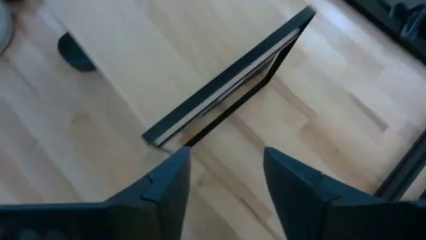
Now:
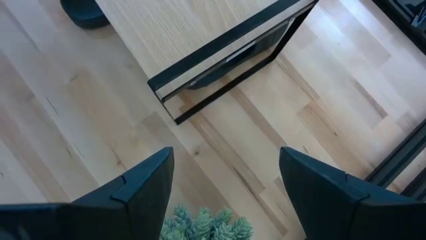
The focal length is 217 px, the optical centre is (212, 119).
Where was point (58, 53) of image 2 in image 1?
[58, 97]
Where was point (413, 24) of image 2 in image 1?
[402, 34]
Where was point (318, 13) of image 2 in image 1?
[308, 33]
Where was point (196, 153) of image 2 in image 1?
[200, 184]
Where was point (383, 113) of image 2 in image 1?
[384, 125]
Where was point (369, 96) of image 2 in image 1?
[367, 109]
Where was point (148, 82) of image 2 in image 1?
[144, 135]
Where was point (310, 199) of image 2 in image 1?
on the gripper
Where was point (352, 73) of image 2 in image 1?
[347, 88]
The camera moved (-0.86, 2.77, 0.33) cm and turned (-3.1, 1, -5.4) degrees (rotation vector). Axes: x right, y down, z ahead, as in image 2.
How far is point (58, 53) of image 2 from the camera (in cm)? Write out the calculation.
Match in image 1: (58, 97)
Lens distortion: small
Without the rotation = (58, 97) rotated by (3.1, -1, 5.4) degrees = (54, 70)
Disparity in y = 70 - 53 = 17 px
Pixels from centre = 70 - 119 = -49 px
Depth = (focal length * move down - pixels from centre * move ahead) / disparity = (217 * 2.77 - (-49) * 0.33) / 17 = (601.09 - (-16.17)) / 17 = 617.26 / 17 = 36.3 cm
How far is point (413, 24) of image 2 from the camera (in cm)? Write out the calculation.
Match in image 1: (402, 34)
Lens distortion: small
Without the rotation = (402, 34) rotated by (3.1, -1, 5.4) degrees = (407, 40)
Disparity in y = 40 - 24 = 16 px
Pixels from centre = 40 - 119 = -79 px
Depth = (focal length * move down - pixels from centre * move ahead) / disparity = (217 * 2.77 - (-79) * 0.33) / 16 = (601.09 - (-26.07)) / 16 = 627.16 / 16 = 39.2 cm
